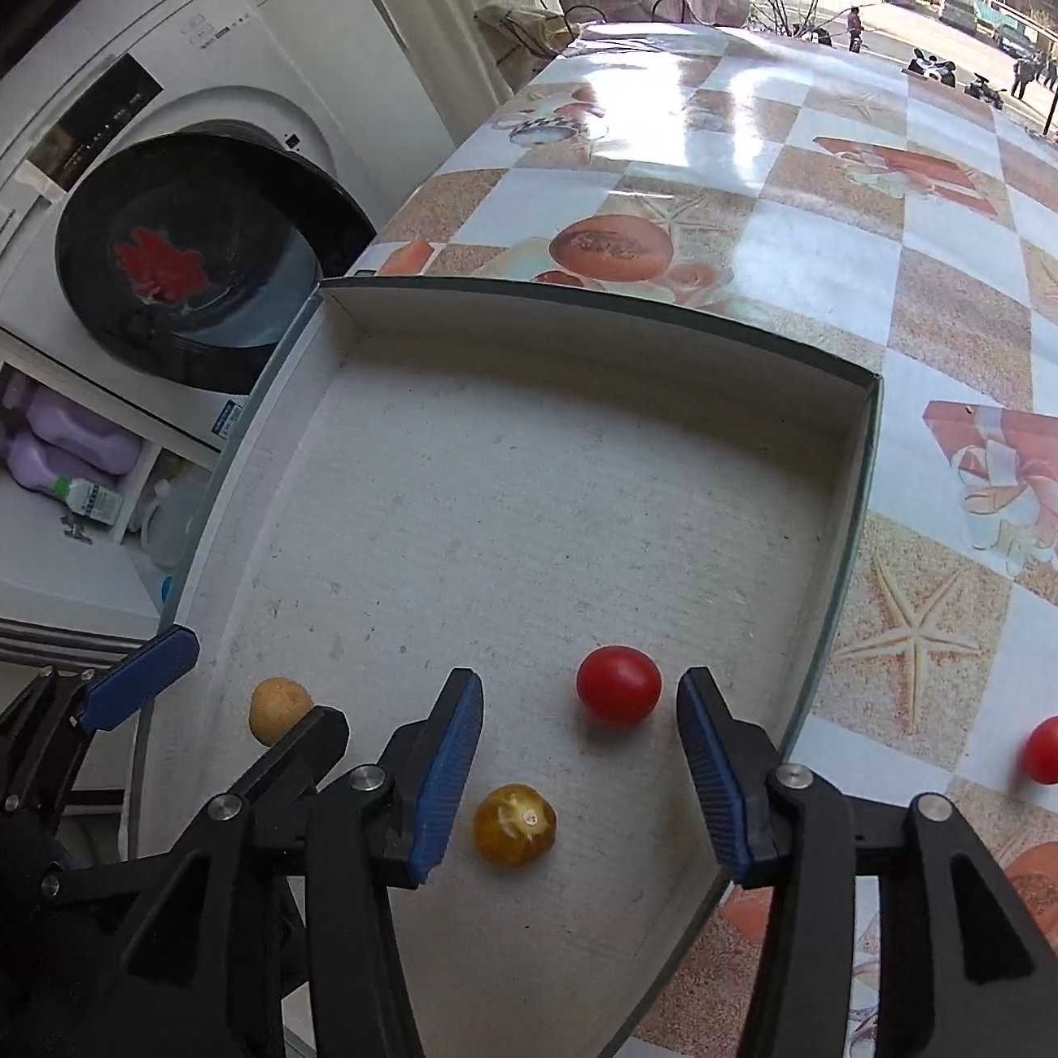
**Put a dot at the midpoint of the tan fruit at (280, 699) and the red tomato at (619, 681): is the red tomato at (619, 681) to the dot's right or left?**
right

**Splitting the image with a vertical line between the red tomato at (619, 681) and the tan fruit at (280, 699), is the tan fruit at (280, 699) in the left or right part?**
left

